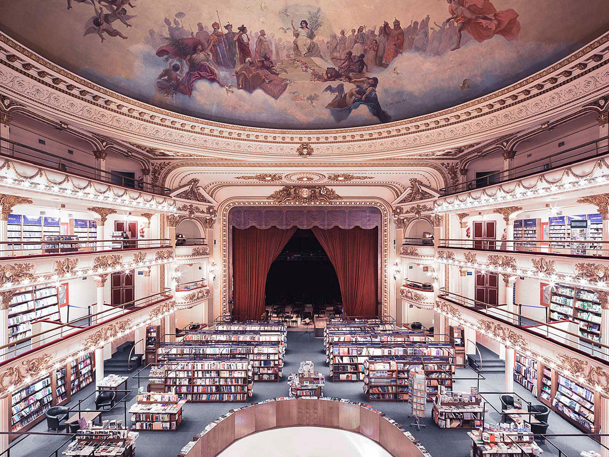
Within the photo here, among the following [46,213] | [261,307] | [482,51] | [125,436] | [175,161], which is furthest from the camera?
[261,307]

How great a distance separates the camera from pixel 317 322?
57.1ft

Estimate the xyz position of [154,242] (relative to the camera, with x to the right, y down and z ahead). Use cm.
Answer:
(-621, 60, 1276)

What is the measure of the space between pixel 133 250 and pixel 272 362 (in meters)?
6.22

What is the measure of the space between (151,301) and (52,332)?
414cm

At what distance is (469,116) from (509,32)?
221 cm

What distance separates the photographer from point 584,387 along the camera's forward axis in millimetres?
8547

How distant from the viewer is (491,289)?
12.9 metres

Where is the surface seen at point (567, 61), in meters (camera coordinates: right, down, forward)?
(6.06, -3.86, 7.14)

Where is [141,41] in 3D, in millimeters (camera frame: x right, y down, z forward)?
(-4526, -5203, 8602)

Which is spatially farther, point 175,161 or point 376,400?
point 175,161

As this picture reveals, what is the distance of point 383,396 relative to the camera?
9.71 metres

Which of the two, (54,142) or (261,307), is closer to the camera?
(54,142)

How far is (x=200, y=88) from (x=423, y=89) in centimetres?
715

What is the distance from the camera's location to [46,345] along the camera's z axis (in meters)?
7.14

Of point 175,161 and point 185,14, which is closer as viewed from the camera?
point 185,14

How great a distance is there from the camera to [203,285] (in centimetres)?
1492

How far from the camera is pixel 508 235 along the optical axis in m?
9.93

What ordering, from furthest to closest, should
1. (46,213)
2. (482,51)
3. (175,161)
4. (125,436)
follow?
(175,161)
(46,213)
(482,51)
(125,436)

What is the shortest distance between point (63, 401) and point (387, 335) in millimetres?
11295

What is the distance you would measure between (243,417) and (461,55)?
12109 millimetres

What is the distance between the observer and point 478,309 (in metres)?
9.95

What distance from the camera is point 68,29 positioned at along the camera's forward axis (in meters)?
7.55
